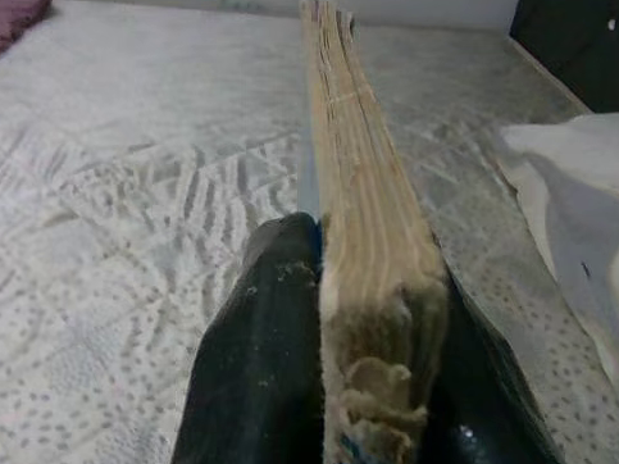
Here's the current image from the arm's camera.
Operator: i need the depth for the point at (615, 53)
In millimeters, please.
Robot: roughly 1005 mm
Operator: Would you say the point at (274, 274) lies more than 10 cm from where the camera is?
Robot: no
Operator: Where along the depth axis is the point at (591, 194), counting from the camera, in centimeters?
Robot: roughly 62.8 cm
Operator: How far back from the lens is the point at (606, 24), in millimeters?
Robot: roughly 1030 mm
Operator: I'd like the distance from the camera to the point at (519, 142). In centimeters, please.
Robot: roughly 76.4 cm
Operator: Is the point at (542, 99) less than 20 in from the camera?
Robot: no
